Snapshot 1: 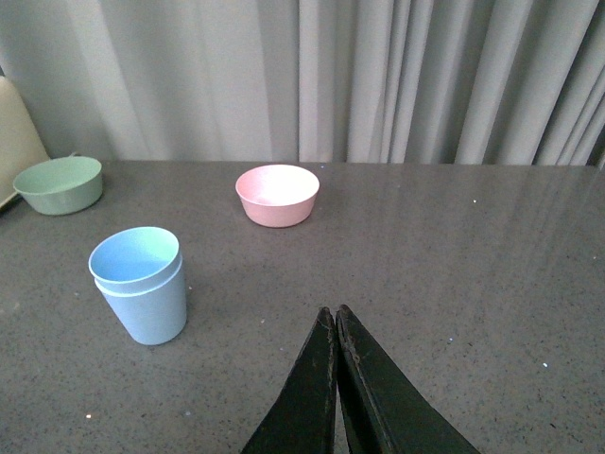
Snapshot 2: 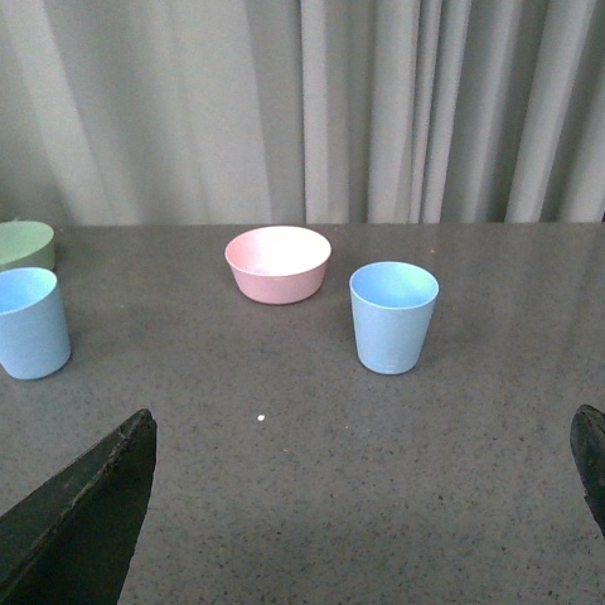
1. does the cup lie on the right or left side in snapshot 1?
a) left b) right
a
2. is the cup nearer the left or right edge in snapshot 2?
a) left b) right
b
